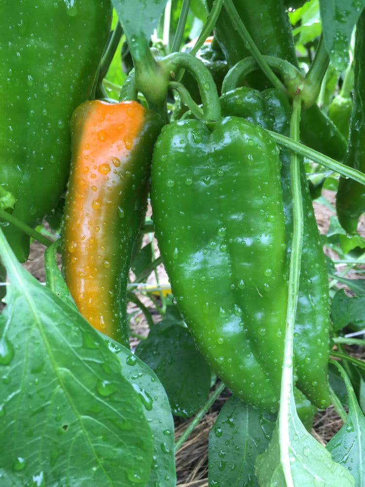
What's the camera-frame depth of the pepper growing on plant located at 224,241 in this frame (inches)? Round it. 11 inches
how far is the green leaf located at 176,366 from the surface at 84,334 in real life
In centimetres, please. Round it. 14 centimetres
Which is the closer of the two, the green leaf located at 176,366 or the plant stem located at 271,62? The plant stem
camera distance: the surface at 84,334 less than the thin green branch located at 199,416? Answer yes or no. Yes
